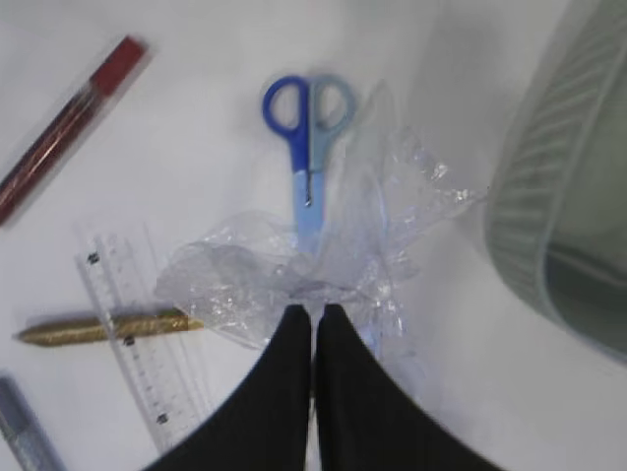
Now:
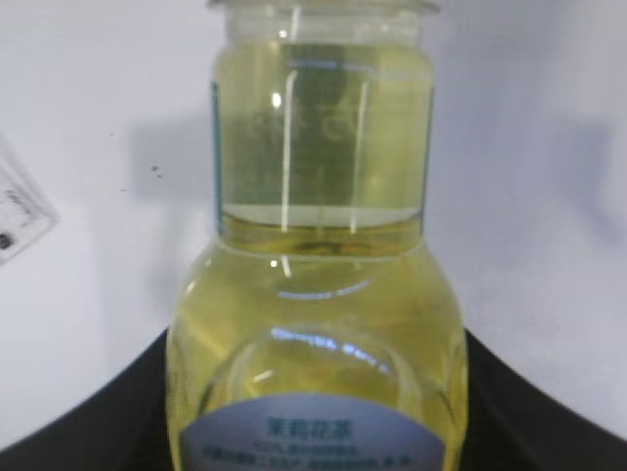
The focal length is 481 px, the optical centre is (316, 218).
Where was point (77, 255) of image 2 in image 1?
out of view
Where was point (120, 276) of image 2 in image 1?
out of view
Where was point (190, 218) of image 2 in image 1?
out of view
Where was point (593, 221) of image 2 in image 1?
out of view
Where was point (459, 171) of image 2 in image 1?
out of view
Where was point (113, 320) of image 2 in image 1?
out of view
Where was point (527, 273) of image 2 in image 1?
out of view
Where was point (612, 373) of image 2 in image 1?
out of view
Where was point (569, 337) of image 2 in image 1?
out of view
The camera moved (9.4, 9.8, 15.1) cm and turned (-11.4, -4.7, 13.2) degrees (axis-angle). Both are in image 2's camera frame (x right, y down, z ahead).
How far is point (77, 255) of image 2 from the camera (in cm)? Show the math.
Same point in image 1: out of view, so can't triangulate
Depth by eye ~ 17.4 cm
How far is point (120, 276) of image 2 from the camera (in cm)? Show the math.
Same point in image 1: out of view, so can't triangulate
Depth by eye ~ 17.6 cm
